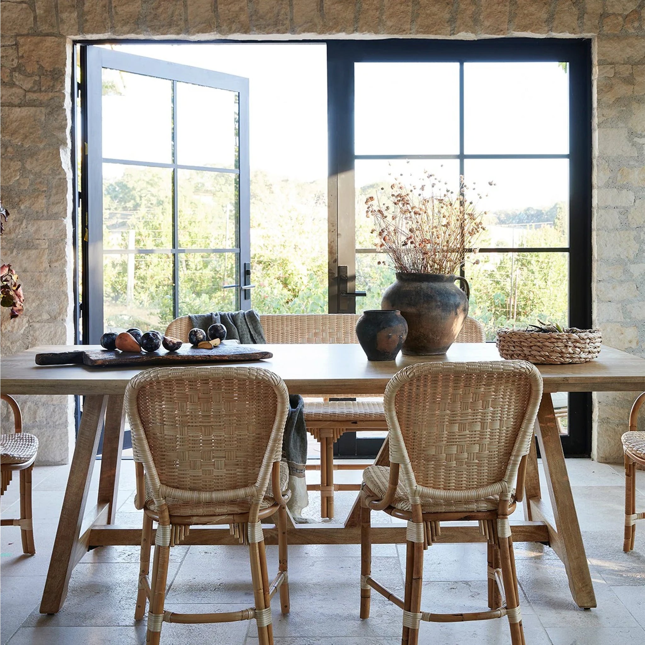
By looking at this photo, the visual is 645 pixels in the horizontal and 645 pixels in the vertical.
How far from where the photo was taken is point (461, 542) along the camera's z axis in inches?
104

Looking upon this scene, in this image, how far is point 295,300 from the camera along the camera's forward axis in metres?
9.69

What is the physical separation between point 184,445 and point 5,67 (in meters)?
3.08

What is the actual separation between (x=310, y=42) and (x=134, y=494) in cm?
265

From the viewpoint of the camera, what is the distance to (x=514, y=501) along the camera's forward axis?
7.27 ft

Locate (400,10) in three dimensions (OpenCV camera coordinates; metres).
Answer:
(0.42, -1.69, 4.20)

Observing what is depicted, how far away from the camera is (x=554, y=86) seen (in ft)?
14.8

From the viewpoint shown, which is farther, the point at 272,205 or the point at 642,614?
the point at 272,205

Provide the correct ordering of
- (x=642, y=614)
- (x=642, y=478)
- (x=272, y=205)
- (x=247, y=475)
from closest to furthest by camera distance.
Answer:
(x=247, y=475) → (x=642, y=614) → (x=642, y=478) → (x=272, y=205)

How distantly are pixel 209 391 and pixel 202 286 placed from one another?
2.70 metres

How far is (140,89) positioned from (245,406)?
9.80 ft

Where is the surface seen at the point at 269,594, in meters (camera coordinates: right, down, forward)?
(-0.15, 0.76, 2.15)

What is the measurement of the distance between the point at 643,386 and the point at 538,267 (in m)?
2.23

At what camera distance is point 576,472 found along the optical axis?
4215 millimetres

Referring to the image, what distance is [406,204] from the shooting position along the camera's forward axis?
299cm

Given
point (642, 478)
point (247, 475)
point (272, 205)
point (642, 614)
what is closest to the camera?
point (247, 475)

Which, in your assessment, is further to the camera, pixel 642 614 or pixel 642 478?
pixel 642 478

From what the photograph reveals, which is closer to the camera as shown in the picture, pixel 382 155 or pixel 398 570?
pixel 398 570

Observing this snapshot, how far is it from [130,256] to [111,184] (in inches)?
16.8

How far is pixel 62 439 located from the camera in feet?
14.3

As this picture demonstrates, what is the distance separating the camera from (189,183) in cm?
459

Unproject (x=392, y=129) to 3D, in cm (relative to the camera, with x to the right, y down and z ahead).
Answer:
(41, -112, 452)

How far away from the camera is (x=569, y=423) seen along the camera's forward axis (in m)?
4.58
